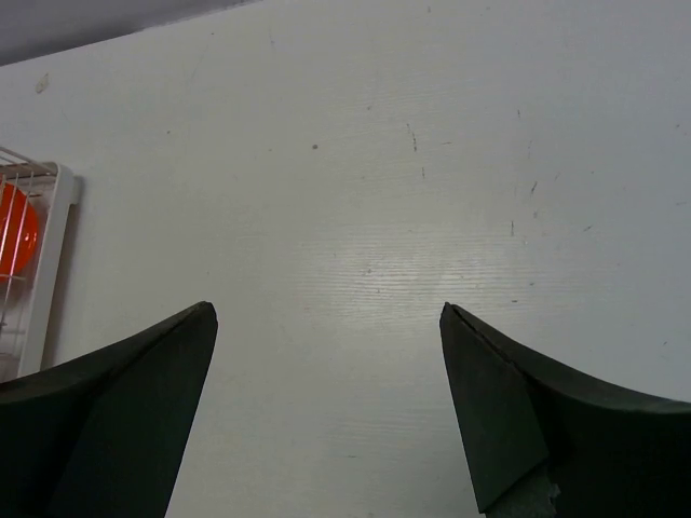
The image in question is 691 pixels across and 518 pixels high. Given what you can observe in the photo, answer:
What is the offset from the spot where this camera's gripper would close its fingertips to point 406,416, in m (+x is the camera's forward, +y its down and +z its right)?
(0.241, 0.123, 0.062)

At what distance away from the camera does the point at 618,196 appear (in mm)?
375

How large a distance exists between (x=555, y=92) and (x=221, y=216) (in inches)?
14.76

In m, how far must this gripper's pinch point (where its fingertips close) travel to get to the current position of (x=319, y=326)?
0.29

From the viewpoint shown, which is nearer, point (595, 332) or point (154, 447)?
point (154, 447)

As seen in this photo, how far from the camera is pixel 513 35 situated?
0.43 metres

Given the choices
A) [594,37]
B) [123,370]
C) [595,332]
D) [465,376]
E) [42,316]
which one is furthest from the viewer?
[42,316]

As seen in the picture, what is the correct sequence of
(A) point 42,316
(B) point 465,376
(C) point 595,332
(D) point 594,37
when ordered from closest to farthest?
(B) point 465,376
(C) point 595,332
(D) point 594,37
(A) point 42,316

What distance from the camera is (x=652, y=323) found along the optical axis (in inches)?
13.73

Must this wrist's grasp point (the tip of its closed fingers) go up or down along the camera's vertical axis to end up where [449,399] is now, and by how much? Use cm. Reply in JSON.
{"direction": "down", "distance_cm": 10.5}

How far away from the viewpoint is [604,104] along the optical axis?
15.48 inches

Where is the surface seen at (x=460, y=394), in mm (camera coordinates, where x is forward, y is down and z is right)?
(126, 38, 34)

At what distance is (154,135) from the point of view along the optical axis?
0.54 m

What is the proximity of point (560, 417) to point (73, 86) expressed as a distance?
2.436ft

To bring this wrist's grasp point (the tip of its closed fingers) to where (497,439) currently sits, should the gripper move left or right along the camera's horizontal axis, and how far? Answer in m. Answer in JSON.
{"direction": "right", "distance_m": 0.041}

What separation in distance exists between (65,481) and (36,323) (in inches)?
21.15

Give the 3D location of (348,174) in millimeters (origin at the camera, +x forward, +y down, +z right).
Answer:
(455, -98, 2)

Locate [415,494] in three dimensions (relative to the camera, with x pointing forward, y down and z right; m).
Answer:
(0.375, 0.205, 0.062)

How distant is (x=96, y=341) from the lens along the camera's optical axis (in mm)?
507

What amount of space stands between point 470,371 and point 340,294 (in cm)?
31.7

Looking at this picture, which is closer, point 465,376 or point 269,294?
point 465,376

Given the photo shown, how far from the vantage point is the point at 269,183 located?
481mm

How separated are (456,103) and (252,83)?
0.25 metres

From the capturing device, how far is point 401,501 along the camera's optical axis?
14.85 inches

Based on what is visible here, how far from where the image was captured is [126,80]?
1.894ft

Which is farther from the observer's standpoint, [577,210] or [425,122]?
[425,122]

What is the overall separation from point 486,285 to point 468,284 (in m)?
0.02
